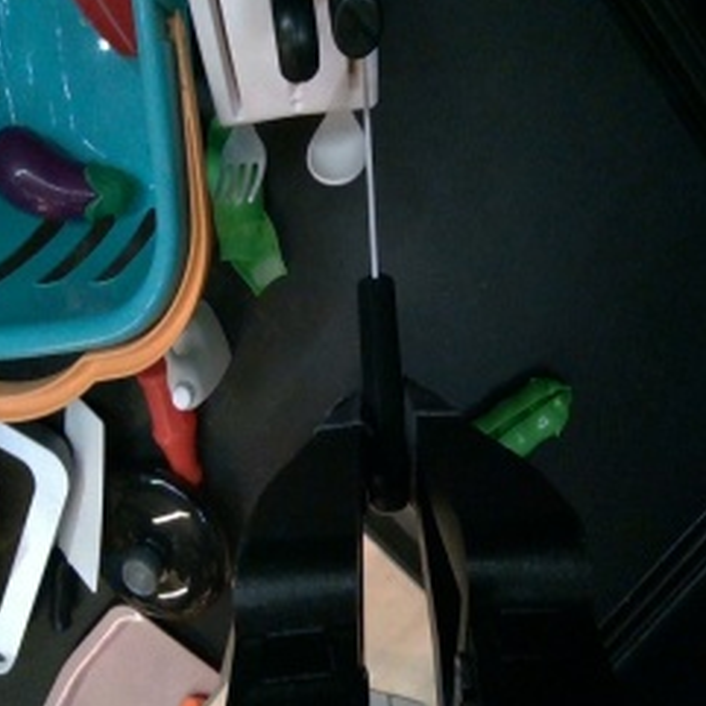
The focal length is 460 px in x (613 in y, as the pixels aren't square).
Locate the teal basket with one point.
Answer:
(74, 229)

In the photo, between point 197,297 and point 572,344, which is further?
point 572,344

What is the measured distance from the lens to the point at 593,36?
10.78 inches

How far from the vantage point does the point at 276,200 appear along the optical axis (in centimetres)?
29.5

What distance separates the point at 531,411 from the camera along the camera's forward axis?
0.319 meters

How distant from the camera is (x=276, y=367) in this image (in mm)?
324

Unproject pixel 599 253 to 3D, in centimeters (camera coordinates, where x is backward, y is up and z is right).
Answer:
(-30.8, 5.1, 16.8)

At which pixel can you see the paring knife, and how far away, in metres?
[376,347], 0.131 metres

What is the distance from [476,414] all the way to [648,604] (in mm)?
205

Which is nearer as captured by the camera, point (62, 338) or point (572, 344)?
point (62, 338)

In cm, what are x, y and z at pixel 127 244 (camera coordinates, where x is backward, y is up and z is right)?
(-25.8, 4.5, -12.6)

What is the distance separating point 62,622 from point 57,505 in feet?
0.304

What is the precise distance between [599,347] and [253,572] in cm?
31.9

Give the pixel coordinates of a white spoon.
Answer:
[338, 153]

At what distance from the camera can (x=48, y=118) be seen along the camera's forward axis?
0.908 feet

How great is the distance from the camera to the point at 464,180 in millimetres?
295

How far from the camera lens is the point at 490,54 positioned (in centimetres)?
27.7

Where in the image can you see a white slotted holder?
(247,51)

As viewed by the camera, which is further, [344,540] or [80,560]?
[80,560]

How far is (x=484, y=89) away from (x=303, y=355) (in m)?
0.175

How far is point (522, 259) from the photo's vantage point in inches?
12.14
